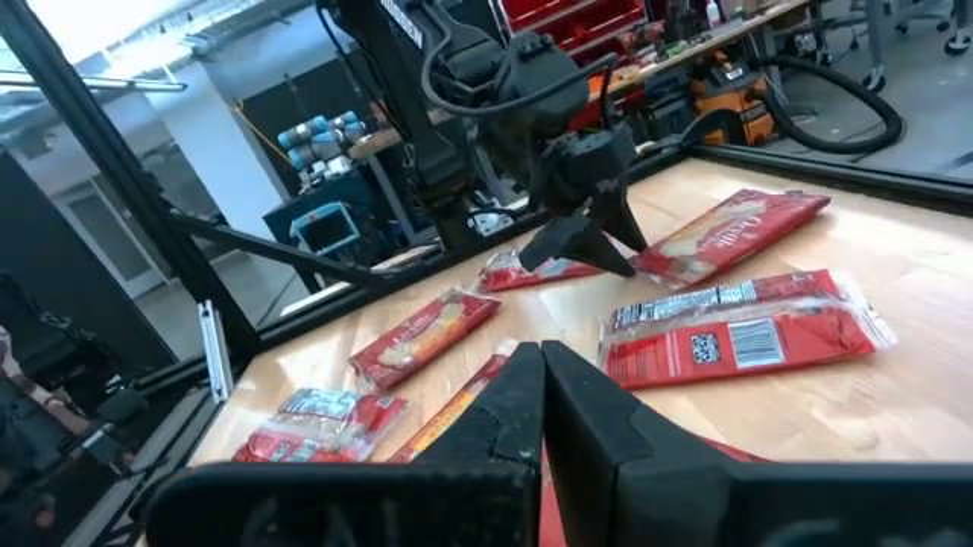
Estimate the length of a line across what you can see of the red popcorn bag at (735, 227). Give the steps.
Real size ≈ 16.4 cm
Opposite edges: (652, 276), (799, 191)
Size in the image = √((799 − 652)² + (276 − 191)²) = 170 px
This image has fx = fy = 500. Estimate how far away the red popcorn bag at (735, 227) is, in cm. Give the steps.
Depth = focal length × real size ÷ size in the image = 500 × 16.4 ÷ 170 = 48.2 cm
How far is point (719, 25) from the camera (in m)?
2.999
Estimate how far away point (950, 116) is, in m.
2.266
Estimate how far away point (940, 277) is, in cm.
31.3
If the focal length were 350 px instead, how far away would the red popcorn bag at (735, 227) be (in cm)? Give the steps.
Depth = focal length × real size ÷ size in the image = 350 × 16.4 ÷ 170 = 33.8 cm
